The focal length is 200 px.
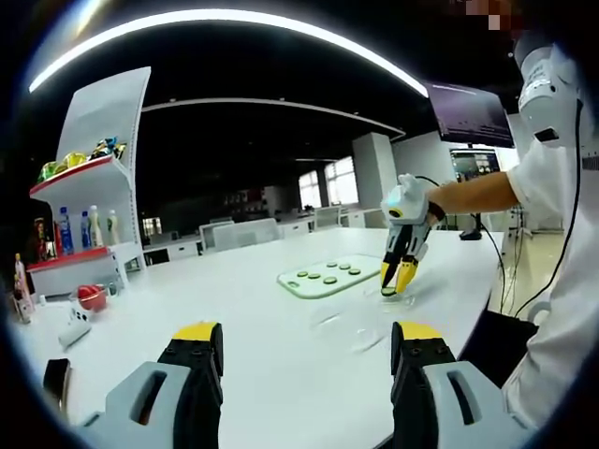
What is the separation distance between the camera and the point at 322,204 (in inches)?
205.32

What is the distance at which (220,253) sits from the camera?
107.9 centimetres

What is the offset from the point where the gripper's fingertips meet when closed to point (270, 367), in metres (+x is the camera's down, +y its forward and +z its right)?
(0.115, 0.066, -0.040)

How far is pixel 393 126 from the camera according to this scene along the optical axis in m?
3.897

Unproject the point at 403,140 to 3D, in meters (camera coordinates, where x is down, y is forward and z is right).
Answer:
(-2.371, 4.533, 2.675)

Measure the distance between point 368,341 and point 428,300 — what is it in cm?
14.1

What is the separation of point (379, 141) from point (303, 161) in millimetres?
2012

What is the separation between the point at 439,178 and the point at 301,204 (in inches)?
139.04

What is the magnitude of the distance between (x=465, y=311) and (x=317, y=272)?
377 mm

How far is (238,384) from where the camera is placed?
158 millimetres

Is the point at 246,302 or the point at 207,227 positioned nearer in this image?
the point at 246,302

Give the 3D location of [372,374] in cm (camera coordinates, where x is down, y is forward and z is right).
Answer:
(15.4, 15.7, 7.1)

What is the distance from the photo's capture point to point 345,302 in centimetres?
33.8

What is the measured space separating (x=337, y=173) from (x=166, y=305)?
17.577 feet

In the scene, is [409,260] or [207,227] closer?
[409,260]

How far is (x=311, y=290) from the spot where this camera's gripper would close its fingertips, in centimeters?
29.3

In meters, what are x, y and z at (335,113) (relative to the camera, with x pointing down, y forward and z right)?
(-2.076, 3.142, 0.546)

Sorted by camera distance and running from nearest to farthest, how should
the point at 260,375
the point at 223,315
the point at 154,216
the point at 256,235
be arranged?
the point at 260,375
the point at 223,315
the point at 256,235
the point at 154,216

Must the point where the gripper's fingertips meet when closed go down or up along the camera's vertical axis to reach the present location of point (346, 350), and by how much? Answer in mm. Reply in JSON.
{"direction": "down", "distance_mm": 101}

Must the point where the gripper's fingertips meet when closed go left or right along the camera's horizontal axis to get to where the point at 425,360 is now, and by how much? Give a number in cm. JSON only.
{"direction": "right", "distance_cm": 5.2}

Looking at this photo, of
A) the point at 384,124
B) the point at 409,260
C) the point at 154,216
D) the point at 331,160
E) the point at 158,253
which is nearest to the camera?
the point at 409,260

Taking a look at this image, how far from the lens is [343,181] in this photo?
17.387 ft

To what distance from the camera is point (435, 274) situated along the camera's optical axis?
0.362 m

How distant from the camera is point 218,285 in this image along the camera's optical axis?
50.8cm

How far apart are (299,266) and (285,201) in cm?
419.8

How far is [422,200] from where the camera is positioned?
298mm
